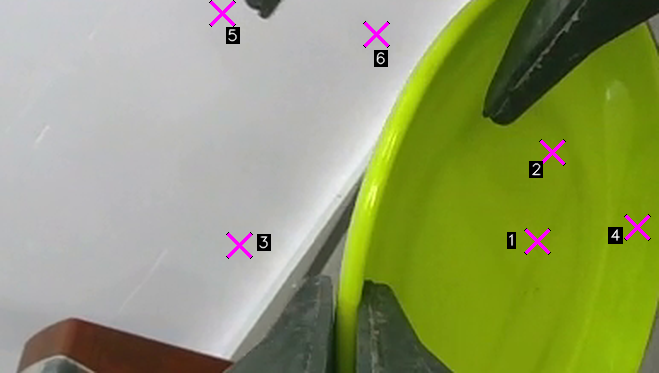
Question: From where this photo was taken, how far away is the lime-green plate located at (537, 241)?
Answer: 0.201 m

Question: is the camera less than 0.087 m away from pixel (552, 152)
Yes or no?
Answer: no

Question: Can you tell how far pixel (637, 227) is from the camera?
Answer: 0.223 m

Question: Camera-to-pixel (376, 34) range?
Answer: 0.658 m

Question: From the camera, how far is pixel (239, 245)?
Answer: 0.611 m

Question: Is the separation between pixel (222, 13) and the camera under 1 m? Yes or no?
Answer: yes

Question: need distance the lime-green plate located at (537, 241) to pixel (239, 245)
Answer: 0.432 m

